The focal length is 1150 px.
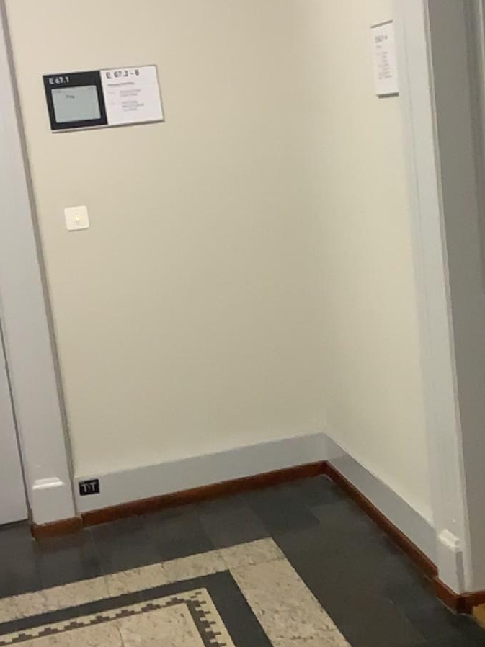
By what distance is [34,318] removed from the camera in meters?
4.44

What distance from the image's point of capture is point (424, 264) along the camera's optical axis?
10.6 ft

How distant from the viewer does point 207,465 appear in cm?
469

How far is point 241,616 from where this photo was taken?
11.6 feet

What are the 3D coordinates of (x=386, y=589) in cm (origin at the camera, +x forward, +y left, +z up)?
(361, -45, -84)

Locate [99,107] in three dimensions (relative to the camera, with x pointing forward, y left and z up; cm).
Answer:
(438, 53, 81)

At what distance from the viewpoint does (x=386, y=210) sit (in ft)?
11.7

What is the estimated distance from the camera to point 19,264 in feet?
14.6

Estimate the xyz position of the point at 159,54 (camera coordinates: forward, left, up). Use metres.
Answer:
(4.42, 0.32, 1.03)

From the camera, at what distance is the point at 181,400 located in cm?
465

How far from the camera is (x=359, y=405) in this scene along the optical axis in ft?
13.8

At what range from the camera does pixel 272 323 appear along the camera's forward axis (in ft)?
15.5
